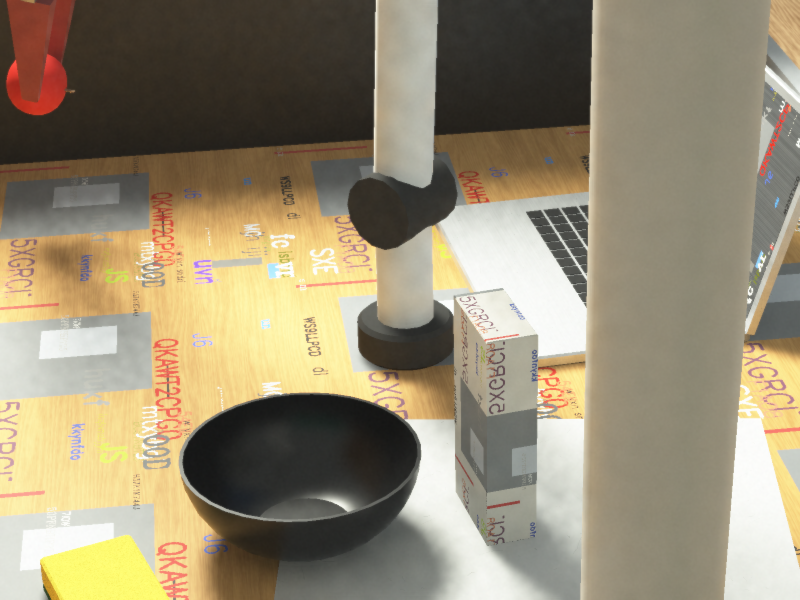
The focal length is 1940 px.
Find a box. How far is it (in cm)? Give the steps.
Location: (495, 415)
Endpoints: (495, 289), (497, 543)
Size in pixels = √((497 − 495)² + (543 − 289)²) = 254 px
True size ≈ 19.6 cm
Depth = focal length × true size / size in pixels = 1940 × 19.6 / 254 = 149.7 cm
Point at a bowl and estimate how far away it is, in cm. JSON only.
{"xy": [300, 473], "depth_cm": 156.8}
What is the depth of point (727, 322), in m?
0.951
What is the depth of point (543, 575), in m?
1.460
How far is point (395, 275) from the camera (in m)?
1.715
